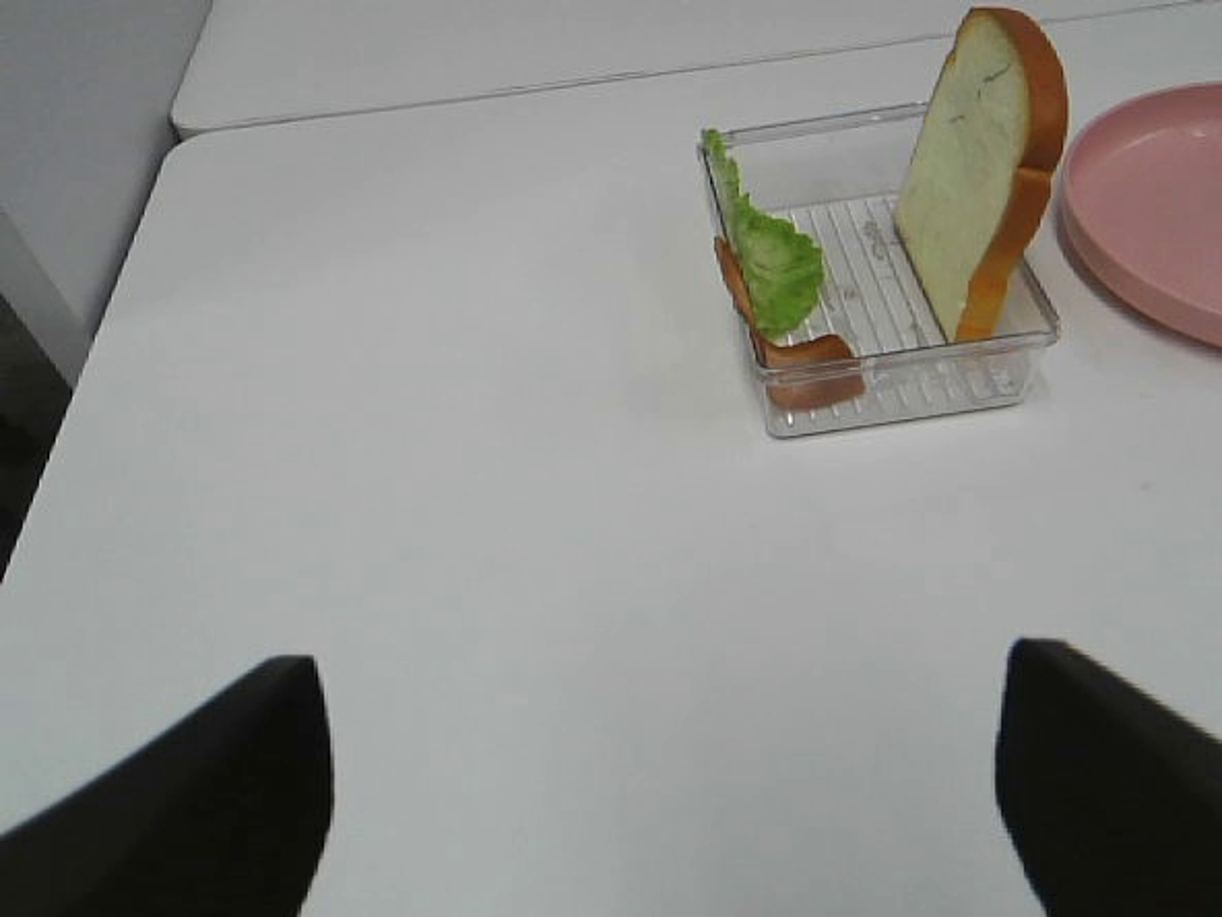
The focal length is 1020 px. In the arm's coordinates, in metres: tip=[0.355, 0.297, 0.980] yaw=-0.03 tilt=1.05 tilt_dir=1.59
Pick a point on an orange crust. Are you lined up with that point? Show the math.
Orange crust: at (1047, 118)
Spot straight below the gripper: below the picture
Error right in the picture ≈ 0.151 m
Error up in the picture ≈ 0.313 m
Picture right, in the arm's axes = (cos(yaw), sin(yaw)) = (cos(-0.03), sin(-0.03)) = (1.000, -0.030)
Picture up, in the arm's axes = (-sin(yaw), cos(yaw)) = (0.030, 1.000)
Move = error right * picture right + error up * picture up = 0.151 * (1.000, -0.030) + 0.313 * (0.030, 1.000) = (0.160, 0.308) m
Goal = tip + move = (0.355, 0.297) + (0.160, 0.308) = (0.515, 0.605) m
Length of the move = sqrt(0.160^2 + 0.308^2) = 0.347 m
Lined up (within 0.02 m)? 0.347 >= 0.02, so no
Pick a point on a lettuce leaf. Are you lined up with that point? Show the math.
Lettuce leaf: at (781, 263)
Spot straight below the gripper: below the picture
Error right in the picture ≈ 0.049 m
Error up in the picture ≈ 0.330 m
Picture right, in the arm's axes = (cos(yaw), sin(yaw)) = (cos(-0.03), sin(-0.03)) = (1.000, -0.030)
Picture up, in the arm's axes = (-sin(yaw), cos(yaw)) = (0.030, 1.000)
Move = error right * picture right + error up * picture up = 0.049 * (1.000, -0.030) + 0.330 * (0.030, 1.000) = (0.059, 0.329) m
Goal = tip + move = (0.355, 0.297) + (0.059, 0.329) = (0.414, 0.626) m
Length of the move = sqrt(0.059^2 + 0.329^2) = 0.334 m
Lined up (within 0.02 m)? 0.334 >= 0.02, so no
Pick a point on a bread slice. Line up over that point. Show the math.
Bread slice: at (975, 195)
Spot straight below the gripper: below the picture
Error right in the picture ≈ 0.135 m
Error up in the picture ≈ 0.330 m
Picture right, in the arm's axes = (cos(yaw), sin(yaw)) = (cos(-0.03), sin(-0.03)) = (1.000, -0.030)
Picture up, in the arm's axes = (-sin(yaw), cos(yaw)) = (0.030, 1.000)
Move = error right * picture right + error up * picture up = 0.135 * (1.000, -0.030) + 0.330 * (0.030, 1.000) = (0.145, 0.326) m
Goal = tip + move = (0.355, 0.297) + (0.145, 0.326) = (0.500, 0.623) m
Length of the move = sqrt(0.145^2 + 0.326^2) = 0.357 m
Already lined up (within 0.02 m)? 0.357 >= 0.02, so no
